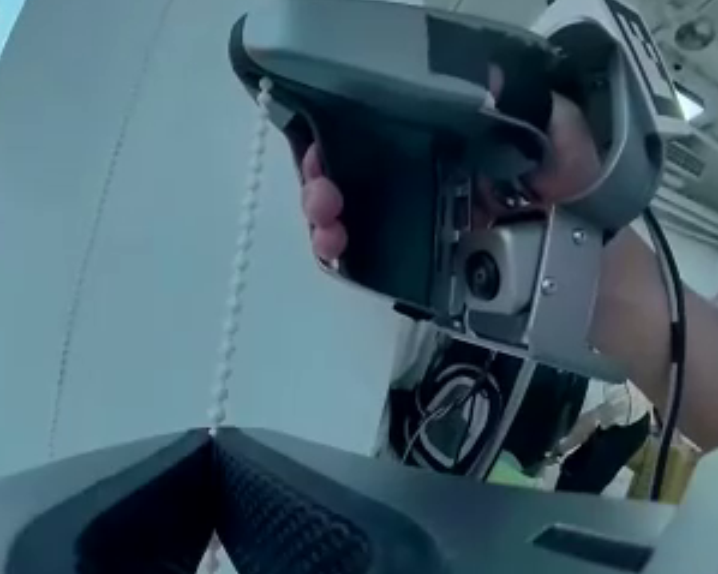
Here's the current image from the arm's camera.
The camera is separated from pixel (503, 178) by 14 cm.
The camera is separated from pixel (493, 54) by 11 cm.
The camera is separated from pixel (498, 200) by 14 cm.
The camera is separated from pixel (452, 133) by 13 cm.
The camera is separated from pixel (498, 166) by 14 cm.
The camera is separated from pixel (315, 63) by 10 cm.
